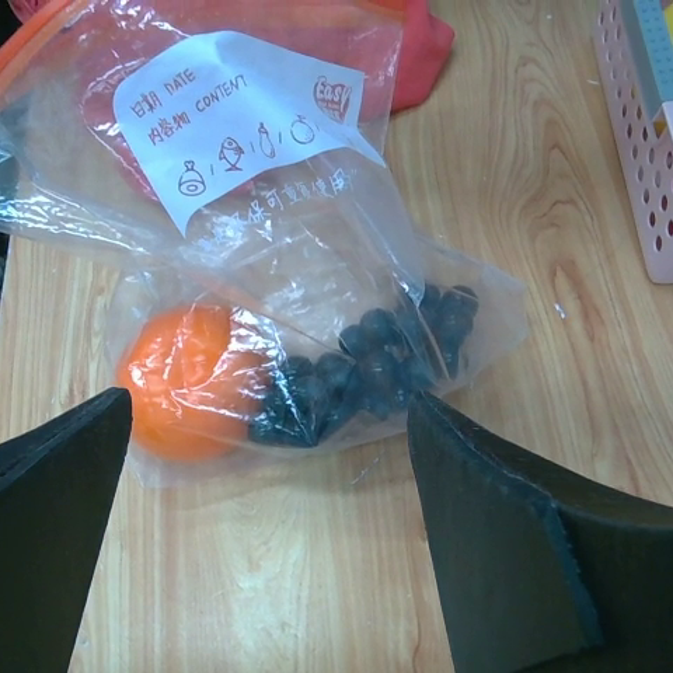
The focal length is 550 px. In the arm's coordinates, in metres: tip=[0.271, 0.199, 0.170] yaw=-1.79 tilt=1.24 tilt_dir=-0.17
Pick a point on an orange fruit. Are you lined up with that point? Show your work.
Orange fruit: pixel (192, 377)
Where the gripper would land if lowered vertically: (317, 474)
Gap right in the image ≈ -0.055 m
Gap up in the image ≈ 0.038 m
Image right, in the arm's axes = (cos(yaw), sin(yaw)) = (cos(-1.79), sin(-1.79)) = (-0.217, -0.976)
Image up, in the arm's axes = (-sin(yaw), cos(yaw)) = (0.976, -0.217)
Move = gap right * image right + gap up * image up = -0.055 * (-0.217, -0.976) + 0.038 * (0.976, -0.217) = (0.049, 0.045) m
New position = tip + move = (0.271, 0.199) + (0.049, 0.045) = (0.320, 0.244) m
Length of the move = sqrt(0.049^2 + 0.045^2) = 0.067 m
Lined up (within 0.02 m)? 0.067 >= 0.02, so no
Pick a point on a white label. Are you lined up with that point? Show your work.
White label: pixel (225, 108)
Where the gripper would land if lowered vertically: (317, 474)
Gap right in the image ≈ -0.018 m
Gap up in the image ≈ 0.107 m
Image right, in the arm's axes = (cos(yaw), sin(yaw)) = (cos(-1.79), sin(-1.79)) = (-0.217, -0.976)
Image up, in the arm's axes = (-sin(yaw), cos(yaw)) = (0.976, -0.217)
Move = gap right * image right + gap up * image up = -0.018 * (-0.217, -0.976) + 0.107 * (0.976, -0.217) = (0.108, -0.006) m
New position = tip + move = (0.271, 0.199) + (0.108, -0.006) = (0.379, 0.193) m
Length of the move = sqrt(0.108^2 + (-0.006)^2) = 0.108 m
Lined up (within 0.02 m)? 0.108 >= 0.02, so no
